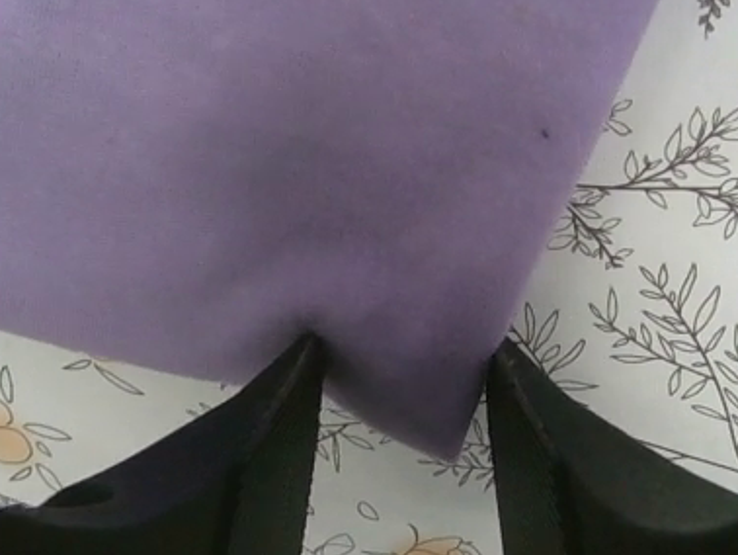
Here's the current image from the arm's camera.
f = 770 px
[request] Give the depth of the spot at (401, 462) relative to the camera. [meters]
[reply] 0.17 meters
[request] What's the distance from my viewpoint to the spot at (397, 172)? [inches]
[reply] 5 inches
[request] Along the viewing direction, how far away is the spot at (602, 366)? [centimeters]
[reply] 15 centimeters
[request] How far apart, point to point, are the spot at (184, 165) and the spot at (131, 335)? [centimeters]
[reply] 4 centimeters
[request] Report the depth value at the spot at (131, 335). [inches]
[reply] 6 inches
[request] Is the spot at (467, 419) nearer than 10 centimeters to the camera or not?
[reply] no
